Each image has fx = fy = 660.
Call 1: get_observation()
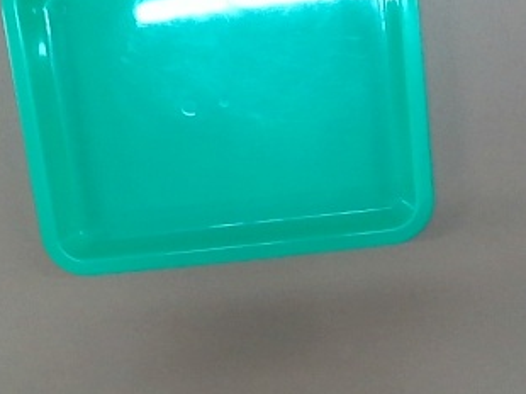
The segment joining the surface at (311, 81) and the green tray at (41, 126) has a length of 22.7 centimeters.
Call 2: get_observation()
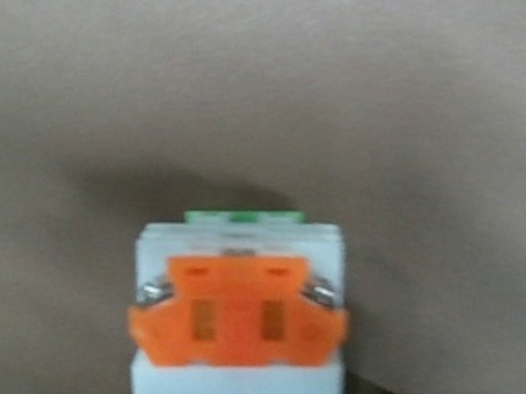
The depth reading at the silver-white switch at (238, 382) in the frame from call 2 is 12.2 centimeters.
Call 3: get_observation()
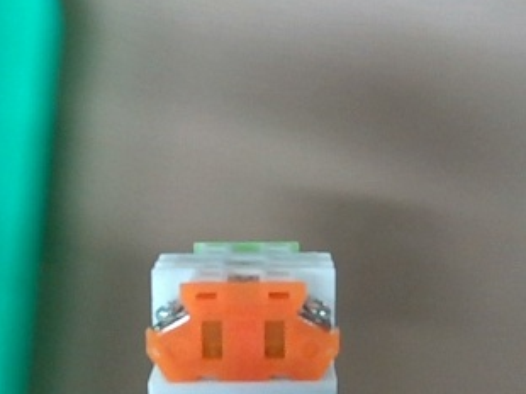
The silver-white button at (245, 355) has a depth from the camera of 12.8 centimeters.
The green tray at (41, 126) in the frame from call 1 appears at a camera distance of 54.7 centimeters.
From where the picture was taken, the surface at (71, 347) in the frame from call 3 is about 30.1 centimeters away.
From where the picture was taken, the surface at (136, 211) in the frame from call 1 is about 58.7 centimeters away.
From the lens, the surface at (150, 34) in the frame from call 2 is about 13.1 centimeters away.
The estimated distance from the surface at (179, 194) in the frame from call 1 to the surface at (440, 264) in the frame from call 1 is 24.0 centimeters.
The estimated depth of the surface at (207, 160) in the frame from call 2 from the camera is 13.8 centimeters.
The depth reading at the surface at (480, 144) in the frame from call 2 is 13.7 centimeters.
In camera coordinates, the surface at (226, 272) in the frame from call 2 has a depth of 11.6 centimeters.
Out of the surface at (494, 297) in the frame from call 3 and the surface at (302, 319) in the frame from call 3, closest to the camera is the surface at (302, 319) in the frame from call 3.
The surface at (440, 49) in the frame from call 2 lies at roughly 13.1 centimeters from the camera.
